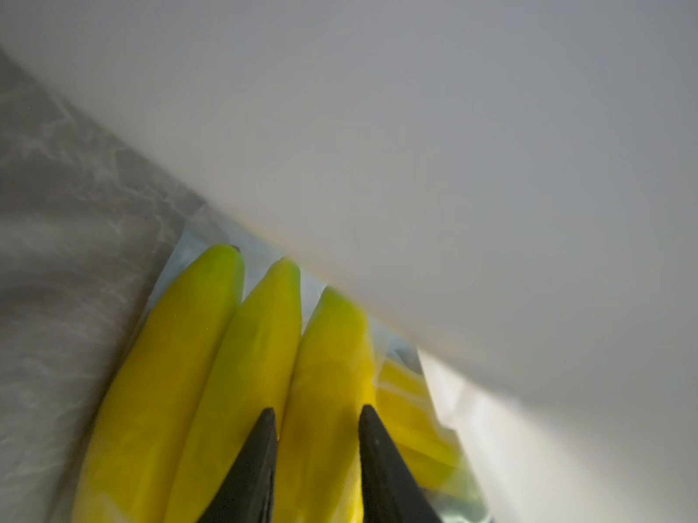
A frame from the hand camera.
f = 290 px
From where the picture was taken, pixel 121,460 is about 8 cm away.
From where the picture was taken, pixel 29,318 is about 7 cm away.
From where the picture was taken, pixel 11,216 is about 6 cm away.
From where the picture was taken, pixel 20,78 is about 5 cm away.
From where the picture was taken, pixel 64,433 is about 9 cm away.
